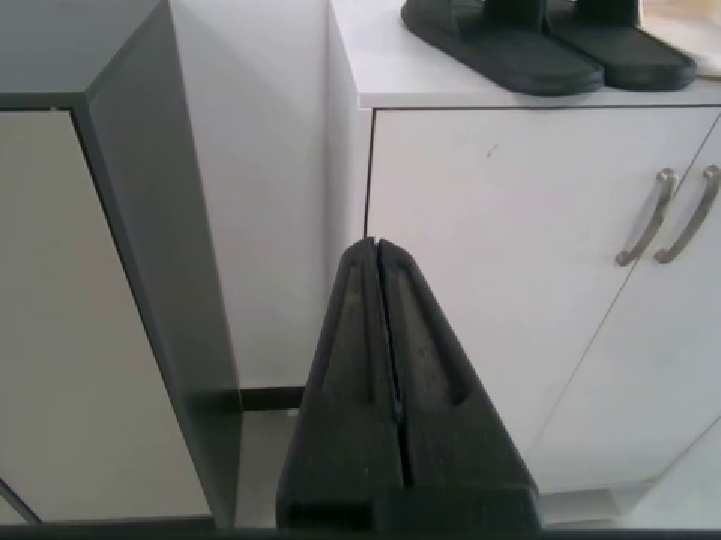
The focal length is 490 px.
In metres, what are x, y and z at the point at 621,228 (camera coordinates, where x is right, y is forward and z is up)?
(0.211, 0.407, 0.033)

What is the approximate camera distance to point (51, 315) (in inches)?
15.37

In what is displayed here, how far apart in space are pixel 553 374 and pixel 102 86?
501mm

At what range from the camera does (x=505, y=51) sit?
1.068 feet

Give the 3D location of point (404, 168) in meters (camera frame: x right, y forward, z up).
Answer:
(0.030, 0.341, 0.070)

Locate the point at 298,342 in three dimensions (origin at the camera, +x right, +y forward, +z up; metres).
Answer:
(-0.109, 0.850, -0.127)

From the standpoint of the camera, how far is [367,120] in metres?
0.315

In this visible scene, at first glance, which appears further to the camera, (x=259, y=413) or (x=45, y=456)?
(x=259, y=413)

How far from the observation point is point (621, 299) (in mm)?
469

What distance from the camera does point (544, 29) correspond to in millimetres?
363

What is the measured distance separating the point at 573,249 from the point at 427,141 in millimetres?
173

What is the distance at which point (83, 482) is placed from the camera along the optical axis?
585 mm

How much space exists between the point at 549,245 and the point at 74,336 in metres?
0.409

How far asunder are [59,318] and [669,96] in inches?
18.96

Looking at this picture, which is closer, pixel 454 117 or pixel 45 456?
pixel 454 117

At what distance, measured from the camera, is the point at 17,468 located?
1.778ft

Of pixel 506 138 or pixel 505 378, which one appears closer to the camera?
pixel 506 138

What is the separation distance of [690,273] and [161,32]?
1.727 ft

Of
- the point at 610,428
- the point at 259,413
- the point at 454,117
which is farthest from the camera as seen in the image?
the point at 259,413

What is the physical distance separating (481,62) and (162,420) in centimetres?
45.8

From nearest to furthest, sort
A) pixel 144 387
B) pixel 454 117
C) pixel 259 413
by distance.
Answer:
pixel 454 117 < pixel 144 387 < pixel 259 413

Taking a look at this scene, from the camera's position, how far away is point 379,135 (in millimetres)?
321

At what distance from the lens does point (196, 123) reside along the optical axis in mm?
546
